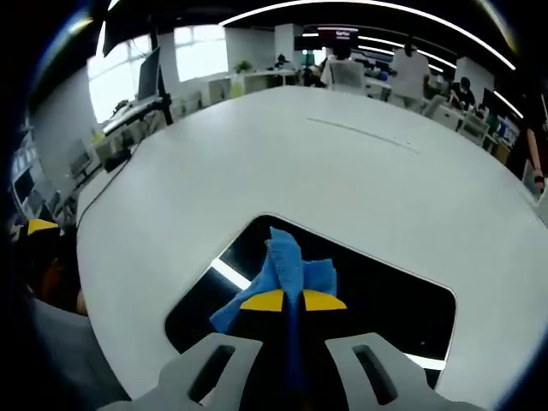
Need the farther of the blue cleaning cloth at [282, 265] and the point at [254, 84] from the camera. -> point at [254, 84]
Which one's nearer, the point at [365, 348] or the point at [357, 229]? -> point at [365, 348]
Which would the camera see as farther away: the point at [248, 212] or the point at [281, 124]? -> point at [281, 124]
How far does the camera sit from the point at [233, 68] (cm)? Just the number. -> 424.5
How far does the point at [233, 124] lie from the point of view of this shot (cm)? Just the number. -> 41.4
